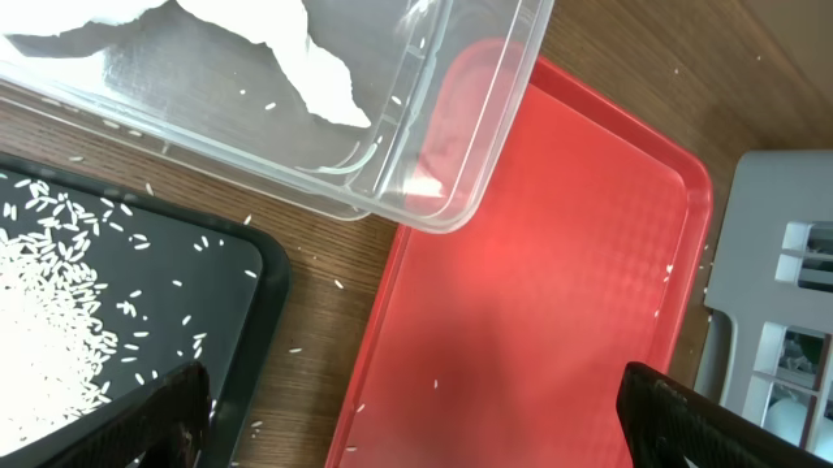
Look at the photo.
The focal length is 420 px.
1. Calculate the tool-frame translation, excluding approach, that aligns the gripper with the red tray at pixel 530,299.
You'd move 0.088 metres right and 0.116 metres down.
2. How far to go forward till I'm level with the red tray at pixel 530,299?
The red tray at pixel 530,299 is 0.201 metres ahead.
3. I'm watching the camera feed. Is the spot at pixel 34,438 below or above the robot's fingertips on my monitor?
The spot at pixel 34,438 appears below the robot's fingertips in the shot.
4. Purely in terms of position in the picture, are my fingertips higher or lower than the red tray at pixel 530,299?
The fingertips are lower in the picture.
